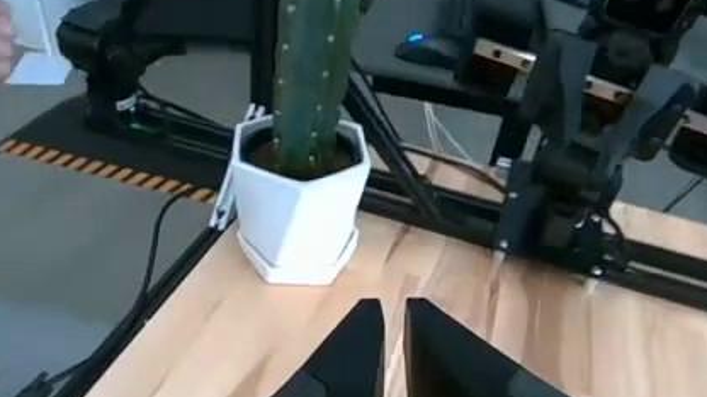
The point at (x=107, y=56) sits 70.8 cm from the camera.
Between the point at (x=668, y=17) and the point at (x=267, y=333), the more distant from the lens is the point at (x=267, y=333).
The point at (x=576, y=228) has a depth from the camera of 65.9 cm.
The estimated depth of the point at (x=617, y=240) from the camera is 67.5 cm.
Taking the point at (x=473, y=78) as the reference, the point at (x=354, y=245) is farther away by 25.7 cm.
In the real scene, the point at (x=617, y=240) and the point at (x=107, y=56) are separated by 68.0 cm, point to point.
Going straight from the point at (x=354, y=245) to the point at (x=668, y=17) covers 39.1 cm.
